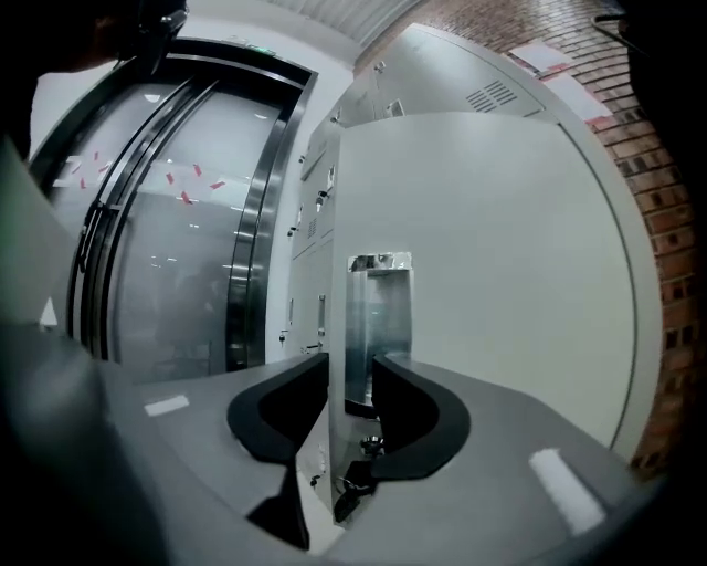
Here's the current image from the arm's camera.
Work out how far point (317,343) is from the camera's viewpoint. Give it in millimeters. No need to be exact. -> 424
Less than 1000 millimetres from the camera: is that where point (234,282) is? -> yes
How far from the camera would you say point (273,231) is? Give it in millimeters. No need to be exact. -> 716
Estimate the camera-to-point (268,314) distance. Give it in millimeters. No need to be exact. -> 658
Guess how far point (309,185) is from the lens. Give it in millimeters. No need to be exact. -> 678
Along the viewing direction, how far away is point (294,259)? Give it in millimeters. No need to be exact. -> 689
